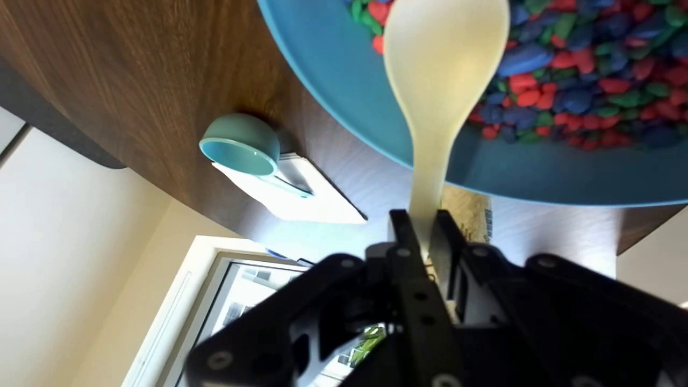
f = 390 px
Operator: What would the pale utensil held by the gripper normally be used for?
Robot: It is a spoon, normally used for stirring, scooping or serving food.
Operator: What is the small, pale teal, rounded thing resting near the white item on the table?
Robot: It is a small scoop or measuring cup with a handle.
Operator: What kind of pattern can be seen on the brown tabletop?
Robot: It has a wood-grain pattern with darker streaks running along it.
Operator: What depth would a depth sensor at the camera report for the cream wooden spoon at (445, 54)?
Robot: Roughly 5.1 inches.
